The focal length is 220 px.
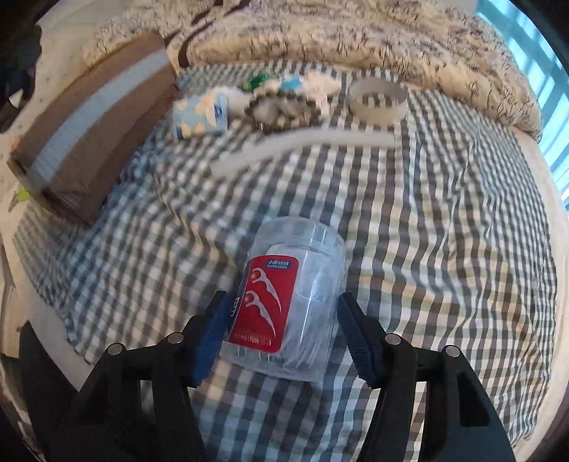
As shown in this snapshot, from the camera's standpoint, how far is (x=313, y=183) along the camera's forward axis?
7.87 inches

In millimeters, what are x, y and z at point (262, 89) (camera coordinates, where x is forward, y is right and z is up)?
(231, -27, 190)

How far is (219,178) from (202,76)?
31.1 cm

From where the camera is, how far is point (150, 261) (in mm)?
174

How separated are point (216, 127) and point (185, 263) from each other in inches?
6.39

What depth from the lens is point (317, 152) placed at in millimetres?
217

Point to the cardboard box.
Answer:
(92,132)

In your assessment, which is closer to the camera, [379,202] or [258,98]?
[379,202]

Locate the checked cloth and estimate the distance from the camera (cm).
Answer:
[445, 249], 16.2 cm

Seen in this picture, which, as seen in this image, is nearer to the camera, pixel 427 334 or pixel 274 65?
pixel 427 334

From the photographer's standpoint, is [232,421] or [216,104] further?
[216,104]

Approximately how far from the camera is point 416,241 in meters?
0.163

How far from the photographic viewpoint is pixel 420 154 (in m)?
0.205

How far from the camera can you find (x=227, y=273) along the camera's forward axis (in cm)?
15.9

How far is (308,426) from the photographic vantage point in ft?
0.363

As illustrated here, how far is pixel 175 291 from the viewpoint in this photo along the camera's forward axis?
0.528 feet

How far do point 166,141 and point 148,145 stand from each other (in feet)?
0.118

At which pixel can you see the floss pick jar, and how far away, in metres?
(288, 302), 0.109 metres

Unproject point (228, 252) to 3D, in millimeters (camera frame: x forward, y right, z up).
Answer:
(163, -42, -10)

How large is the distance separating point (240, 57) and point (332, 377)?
0.542 m
